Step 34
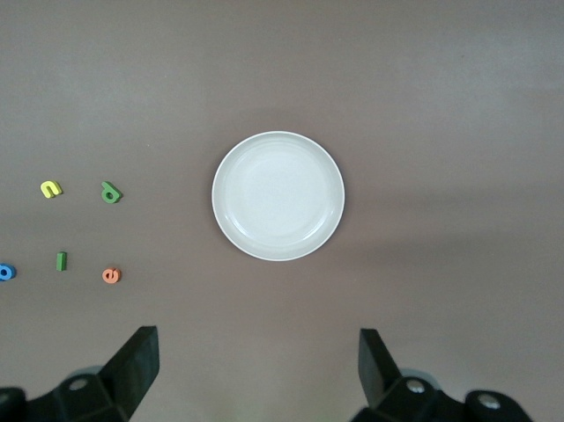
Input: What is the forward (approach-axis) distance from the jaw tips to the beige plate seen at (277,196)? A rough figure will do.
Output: about 374 mm
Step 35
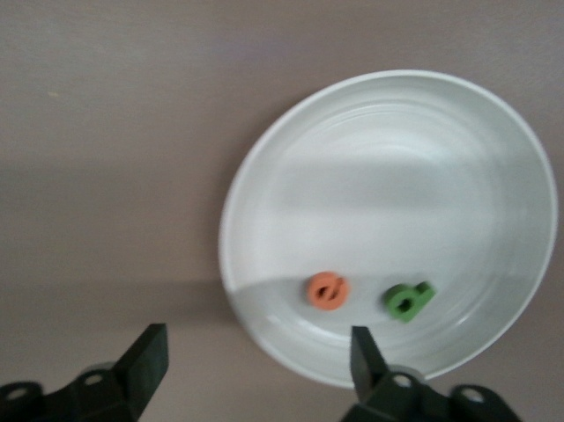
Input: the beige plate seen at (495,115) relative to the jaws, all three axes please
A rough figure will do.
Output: right 127 mm; up 110 mm; forward 34 mm
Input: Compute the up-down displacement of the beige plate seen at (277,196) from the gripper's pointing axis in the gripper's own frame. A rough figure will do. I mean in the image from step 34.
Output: up 42 mm
